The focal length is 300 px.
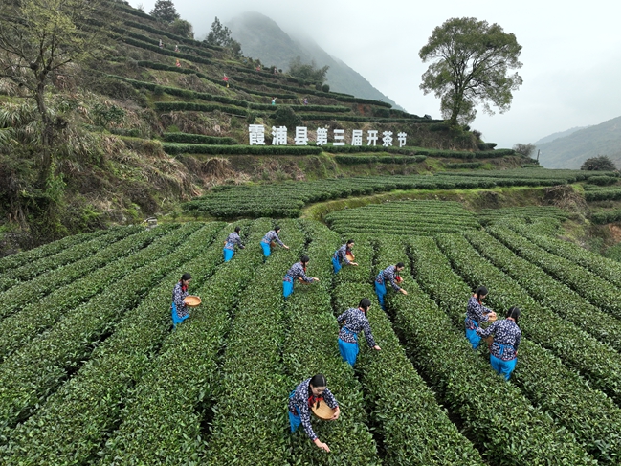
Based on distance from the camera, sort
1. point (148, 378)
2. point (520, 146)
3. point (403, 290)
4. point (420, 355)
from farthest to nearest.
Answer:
point (520, 146) → point (403, 290) → point (420, 355) → point (148, 378)

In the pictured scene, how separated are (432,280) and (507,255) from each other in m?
6.44

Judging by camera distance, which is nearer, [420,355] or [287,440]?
[287,440]

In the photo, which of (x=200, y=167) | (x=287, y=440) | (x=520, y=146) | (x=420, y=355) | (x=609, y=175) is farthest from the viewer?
(x=520, y=146)

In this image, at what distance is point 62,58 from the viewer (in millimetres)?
19411

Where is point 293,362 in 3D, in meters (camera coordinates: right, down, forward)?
(-0.46, 3.44, 8.00)

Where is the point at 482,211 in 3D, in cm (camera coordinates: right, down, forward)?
(1667, -205, 2901)

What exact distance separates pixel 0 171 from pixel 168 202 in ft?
34.4

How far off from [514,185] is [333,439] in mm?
39468

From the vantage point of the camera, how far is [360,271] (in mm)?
13341

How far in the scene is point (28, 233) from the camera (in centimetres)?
1691

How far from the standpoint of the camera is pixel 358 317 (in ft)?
25.7

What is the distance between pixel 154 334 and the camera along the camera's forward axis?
29.8ft

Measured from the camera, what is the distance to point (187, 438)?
5.90m

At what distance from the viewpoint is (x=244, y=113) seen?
4335 centimetres

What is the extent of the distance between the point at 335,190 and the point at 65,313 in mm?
23421

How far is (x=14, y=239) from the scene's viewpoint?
16289 mm

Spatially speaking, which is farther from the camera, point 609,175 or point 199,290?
point 609,175

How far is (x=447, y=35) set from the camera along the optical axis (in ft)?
166

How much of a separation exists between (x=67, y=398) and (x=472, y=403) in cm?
908

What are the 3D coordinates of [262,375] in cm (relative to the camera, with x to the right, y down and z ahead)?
(-119, 353, 744)

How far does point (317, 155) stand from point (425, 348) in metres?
34.7

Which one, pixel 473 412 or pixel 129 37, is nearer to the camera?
pixel 473 412
